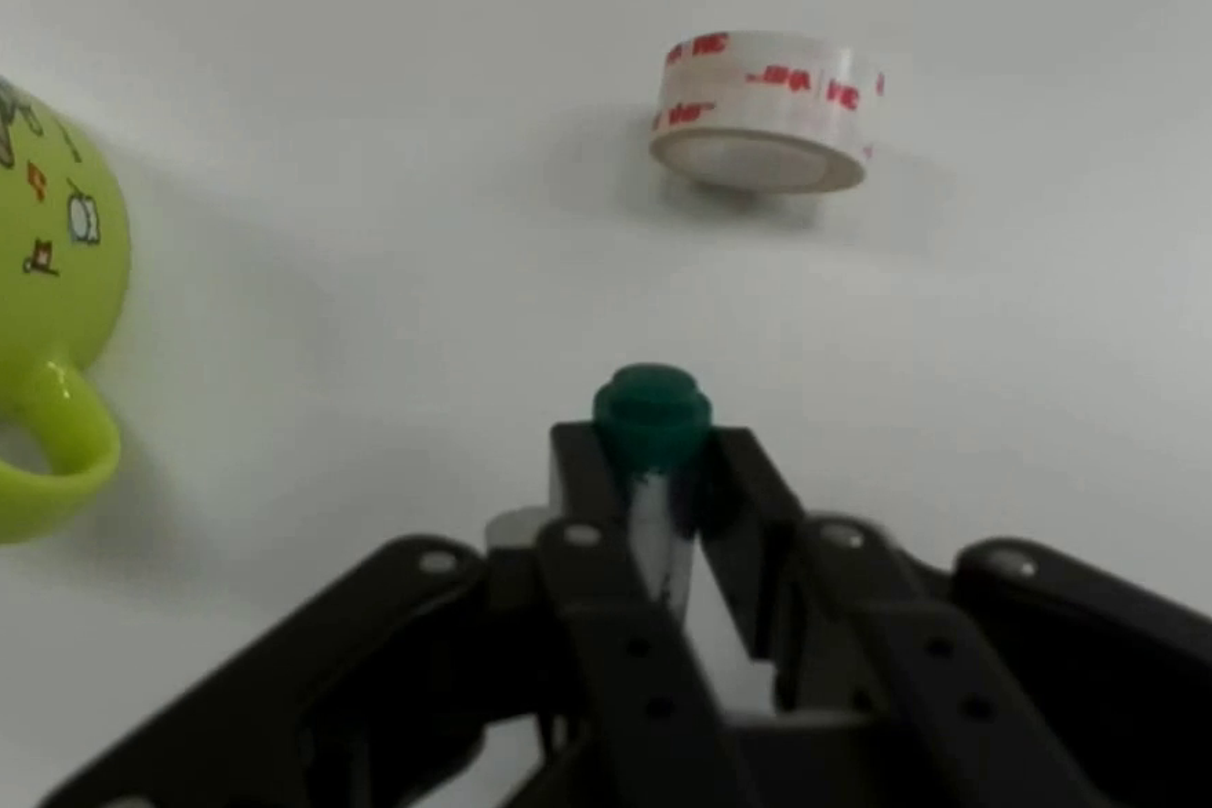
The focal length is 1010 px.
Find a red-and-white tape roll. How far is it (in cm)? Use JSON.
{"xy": [768, 94], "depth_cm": 18.4}
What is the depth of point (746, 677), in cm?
21.8
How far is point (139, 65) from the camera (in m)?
0.242
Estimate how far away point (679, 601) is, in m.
0.176
